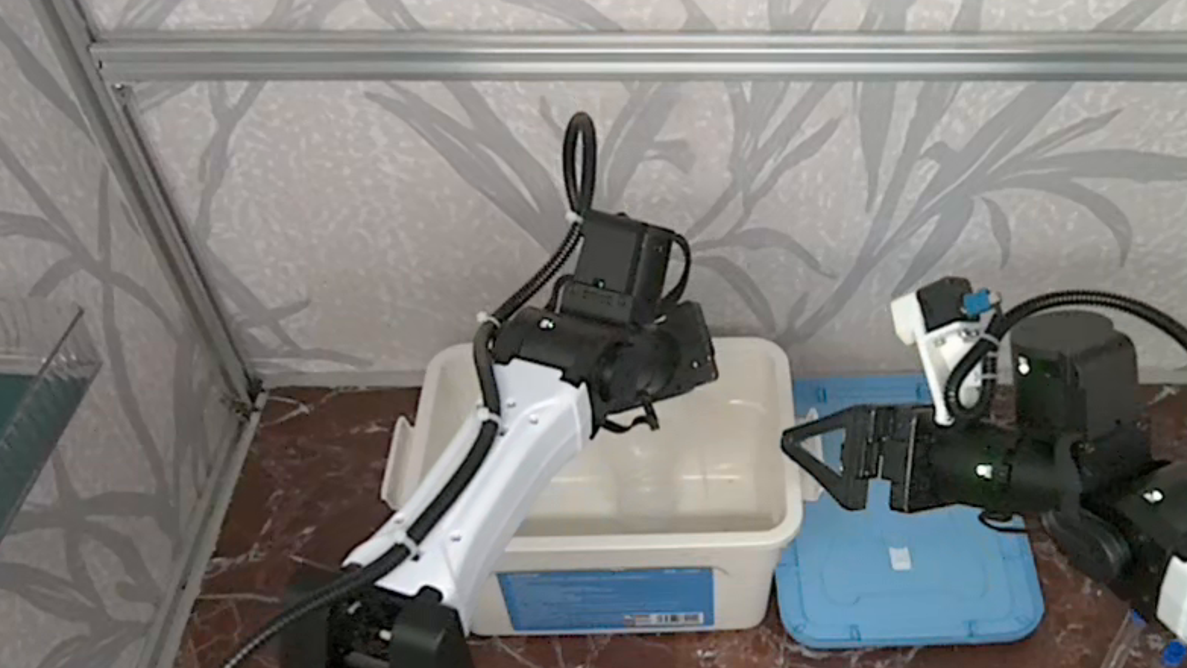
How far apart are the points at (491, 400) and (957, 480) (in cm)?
28.9
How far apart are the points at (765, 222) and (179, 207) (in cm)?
57.2
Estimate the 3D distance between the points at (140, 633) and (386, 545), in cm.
64.9
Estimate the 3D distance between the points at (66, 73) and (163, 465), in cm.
37.9
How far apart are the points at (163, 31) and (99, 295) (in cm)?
24.2
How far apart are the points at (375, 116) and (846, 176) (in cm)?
44.7
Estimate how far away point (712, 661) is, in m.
1.017
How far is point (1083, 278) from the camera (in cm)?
119.7
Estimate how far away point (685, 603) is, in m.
0.986
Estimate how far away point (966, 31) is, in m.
0.975
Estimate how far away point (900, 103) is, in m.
1.037
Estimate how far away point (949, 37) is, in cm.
97.9
